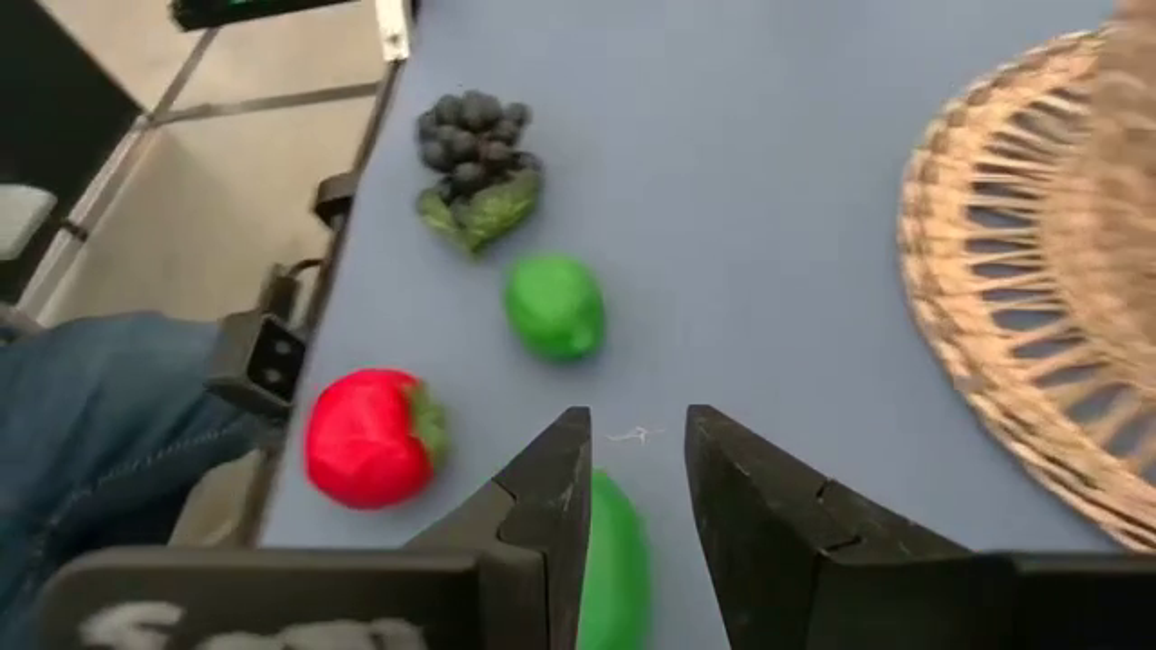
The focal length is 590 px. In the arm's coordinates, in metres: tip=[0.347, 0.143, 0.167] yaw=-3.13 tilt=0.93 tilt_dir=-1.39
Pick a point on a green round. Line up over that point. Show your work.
Green round: at (618, 551)
Where the gripper would land: (692, 576)
Offset right in the image ≈ -0.024 m
Offset up in the image ≈ 0.002 m
Image right, in the arm's axes = (cos(yaw), sin(yaw)) = (cos(-3.13), sin(-3.13)) = (-1.000, -0.012)
Image up, in the arm's axes = (-sin(yaw), cos(yaw)) = (0.012, -1.000)
Move = offset right × image right + offset up × image up = -0.024 × (-1.000, -0.012) + 0.002 × (0.012, -1.000) = (0.024, -0.002) m
New position = tip + move = (0.347, 0.143) + (0.024, -0.002) = (0.371, 0.141) m
Length of the move = √(0.024² + (-0.002)²) = 0.024 m
Lined up already (within 0.02 m)? 0.024 ≥ 0.02, so no
